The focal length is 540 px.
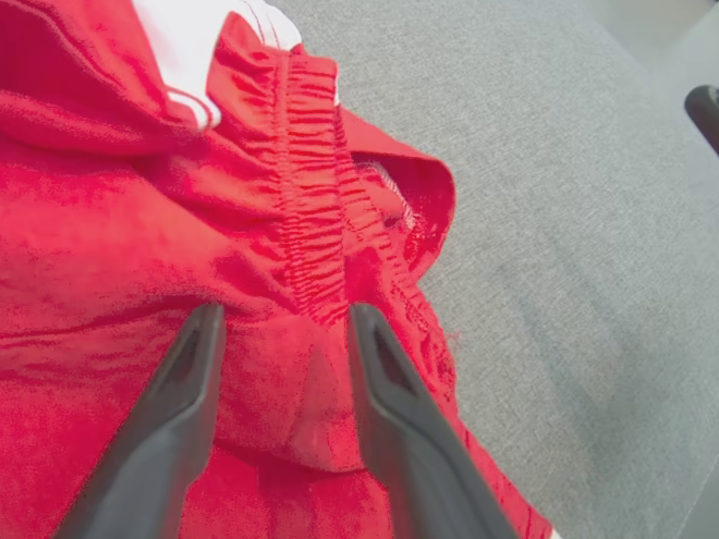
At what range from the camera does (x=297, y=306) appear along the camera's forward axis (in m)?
0.133

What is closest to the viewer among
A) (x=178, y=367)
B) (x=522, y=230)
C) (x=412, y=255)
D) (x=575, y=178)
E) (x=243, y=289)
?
(x=178, y=367)

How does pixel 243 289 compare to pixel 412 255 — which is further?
pixel 412 255

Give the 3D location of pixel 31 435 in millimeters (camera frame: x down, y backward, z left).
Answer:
(34, -98, 67)

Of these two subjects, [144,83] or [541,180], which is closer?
[144,83]

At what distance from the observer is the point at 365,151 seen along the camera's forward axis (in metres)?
0.212

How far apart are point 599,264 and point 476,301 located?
0.348ft

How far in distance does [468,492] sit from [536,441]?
0.598 feet

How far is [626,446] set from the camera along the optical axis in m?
0.273

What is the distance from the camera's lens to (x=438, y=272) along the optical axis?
0.245 m

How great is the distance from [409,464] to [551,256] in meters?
0.243

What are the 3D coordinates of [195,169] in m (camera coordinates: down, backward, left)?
(-0.024, -0.123, 0.039)

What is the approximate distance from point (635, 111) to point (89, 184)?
0.452 m

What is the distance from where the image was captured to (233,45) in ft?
0.468

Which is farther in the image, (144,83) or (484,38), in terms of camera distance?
(484,38)

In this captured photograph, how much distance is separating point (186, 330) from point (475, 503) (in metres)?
0.054

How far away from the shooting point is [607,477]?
0.257 metres

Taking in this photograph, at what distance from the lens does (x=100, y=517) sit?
0.196 feet

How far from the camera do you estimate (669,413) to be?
304 millimetres

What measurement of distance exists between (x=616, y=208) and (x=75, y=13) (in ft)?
1.115

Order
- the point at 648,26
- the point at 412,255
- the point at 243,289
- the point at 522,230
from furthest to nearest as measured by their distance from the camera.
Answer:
1. the point at 648,26
2. the point at 522,230
3. the point at 412,255
4. the point at 243,289

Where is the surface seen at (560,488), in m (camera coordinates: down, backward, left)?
(0.092, -0.235, -0.084)

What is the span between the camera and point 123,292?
0.326 feet
